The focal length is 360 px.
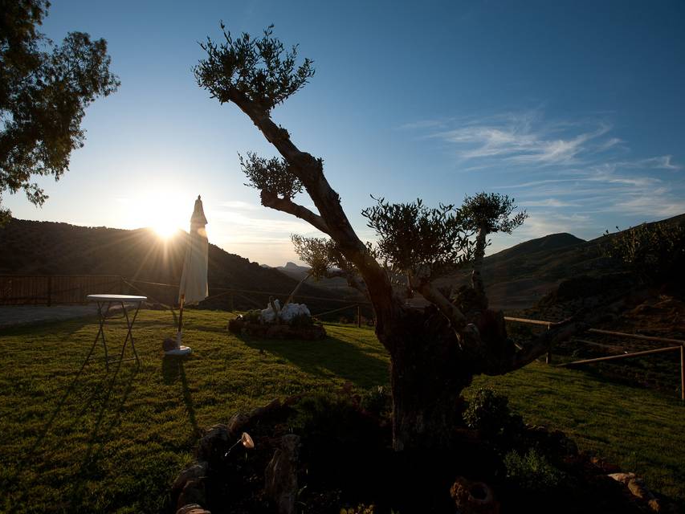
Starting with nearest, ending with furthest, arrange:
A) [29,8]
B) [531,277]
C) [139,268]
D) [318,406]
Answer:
[318,406] < [29,8] < [139,268] < [531,277]

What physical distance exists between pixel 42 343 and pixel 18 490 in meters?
7.86

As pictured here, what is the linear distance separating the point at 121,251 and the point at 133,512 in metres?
43.8

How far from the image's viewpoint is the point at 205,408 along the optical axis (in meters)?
5.88

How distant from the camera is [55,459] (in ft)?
13.6

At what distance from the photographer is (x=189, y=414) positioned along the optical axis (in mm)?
5610

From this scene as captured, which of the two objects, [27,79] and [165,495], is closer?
[165,495]

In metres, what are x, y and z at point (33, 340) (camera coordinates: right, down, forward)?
(-8.59, 2.33, 10.01)

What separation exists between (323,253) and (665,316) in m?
20.8

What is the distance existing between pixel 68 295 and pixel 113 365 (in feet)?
46.2

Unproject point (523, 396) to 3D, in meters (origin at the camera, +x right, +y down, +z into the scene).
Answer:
(3.89, 2.99, 7.82)

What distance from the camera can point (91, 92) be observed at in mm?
16380

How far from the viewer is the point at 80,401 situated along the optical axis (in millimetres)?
5883

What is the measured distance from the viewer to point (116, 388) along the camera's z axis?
258 inches

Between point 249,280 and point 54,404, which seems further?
point 249,280

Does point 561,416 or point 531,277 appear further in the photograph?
point 531,277

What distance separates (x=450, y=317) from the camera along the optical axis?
370cm

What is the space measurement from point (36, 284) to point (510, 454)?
22173mm

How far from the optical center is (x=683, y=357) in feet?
29.5

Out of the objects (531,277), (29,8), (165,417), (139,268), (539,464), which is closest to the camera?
(539,464)

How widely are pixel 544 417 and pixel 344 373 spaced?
164 inches

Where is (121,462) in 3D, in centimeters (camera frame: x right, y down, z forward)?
(-253, 235, 414)

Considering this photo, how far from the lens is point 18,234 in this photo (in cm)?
3729
